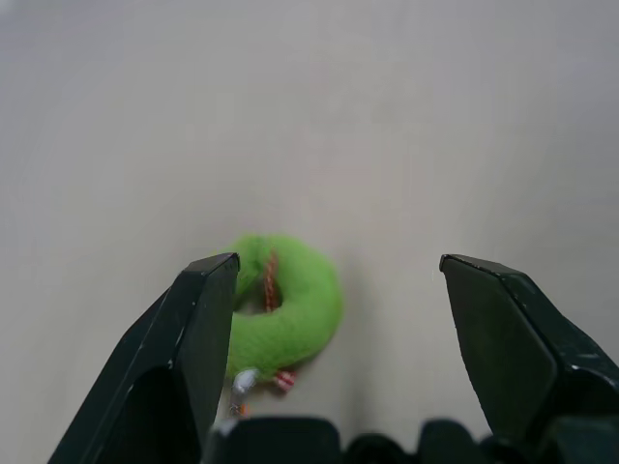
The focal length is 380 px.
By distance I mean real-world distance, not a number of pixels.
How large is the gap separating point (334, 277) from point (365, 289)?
0.59 inches

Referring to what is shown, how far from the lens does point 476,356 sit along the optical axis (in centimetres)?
8.2

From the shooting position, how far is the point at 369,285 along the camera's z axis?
0.17 metres

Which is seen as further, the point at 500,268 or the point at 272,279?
the point at 272,279

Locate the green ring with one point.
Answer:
[287,304]

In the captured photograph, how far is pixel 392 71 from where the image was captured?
0.25 metres

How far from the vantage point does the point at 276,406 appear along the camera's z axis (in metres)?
0.15

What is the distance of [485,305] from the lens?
80mm

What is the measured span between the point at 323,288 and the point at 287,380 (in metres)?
0.04

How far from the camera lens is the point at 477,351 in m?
0.08

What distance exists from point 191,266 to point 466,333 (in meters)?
0.06

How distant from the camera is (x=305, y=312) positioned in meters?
0.15

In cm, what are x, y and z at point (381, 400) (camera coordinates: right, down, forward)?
(2.7, 6.3, 14.2)

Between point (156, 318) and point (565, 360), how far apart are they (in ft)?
0.22

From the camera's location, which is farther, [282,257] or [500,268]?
[282,257]

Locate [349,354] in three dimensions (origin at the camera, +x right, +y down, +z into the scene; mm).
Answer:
(16, 50, 156)

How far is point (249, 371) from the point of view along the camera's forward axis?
5.89 inches

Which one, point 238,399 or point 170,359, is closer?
point 170,359
